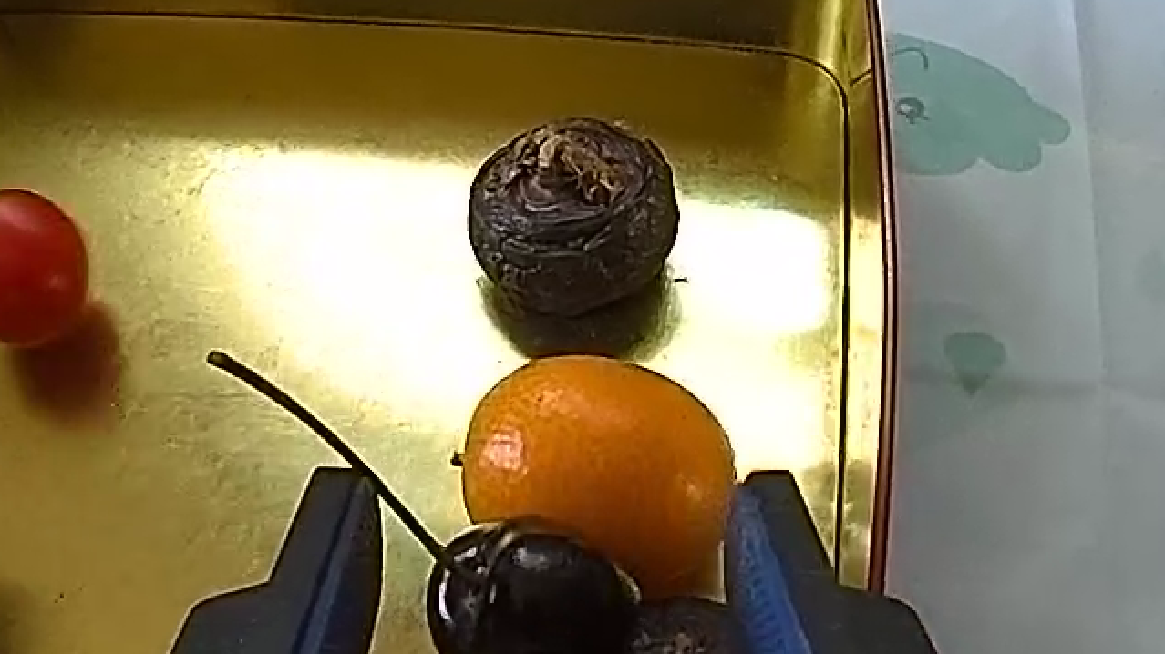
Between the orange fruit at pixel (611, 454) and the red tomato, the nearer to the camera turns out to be the orange fruit.
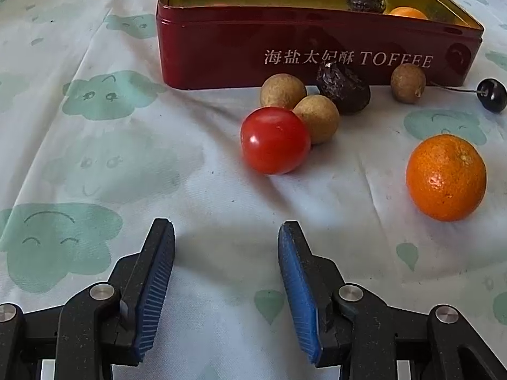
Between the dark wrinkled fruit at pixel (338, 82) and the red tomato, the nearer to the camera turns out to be the red tomato.
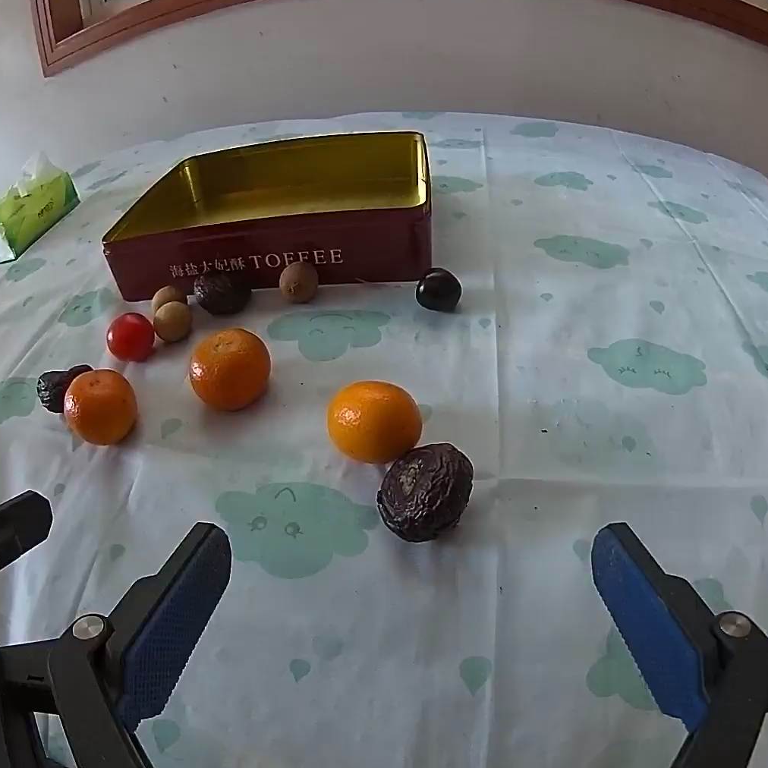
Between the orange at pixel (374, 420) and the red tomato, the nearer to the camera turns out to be the orange.
